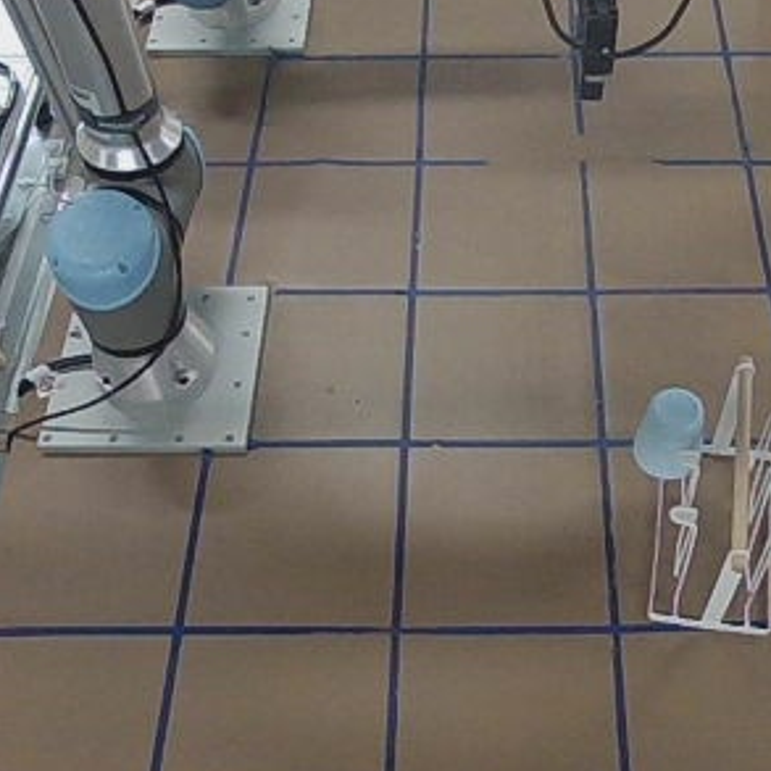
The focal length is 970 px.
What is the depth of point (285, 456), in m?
1.177
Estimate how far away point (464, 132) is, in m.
1.450
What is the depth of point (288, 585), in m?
1.090
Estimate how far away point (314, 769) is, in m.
0.988
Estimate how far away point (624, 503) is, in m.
1.139
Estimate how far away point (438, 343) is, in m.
1.256
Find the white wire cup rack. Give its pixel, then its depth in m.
(714, 522), 1.116 m
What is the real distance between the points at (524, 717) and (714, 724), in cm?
19.7
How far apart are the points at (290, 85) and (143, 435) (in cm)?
66.0
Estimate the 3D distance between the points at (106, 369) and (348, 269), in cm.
34.4
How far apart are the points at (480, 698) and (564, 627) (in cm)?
12.1
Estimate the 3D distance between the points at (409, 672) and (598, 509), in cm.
29.1
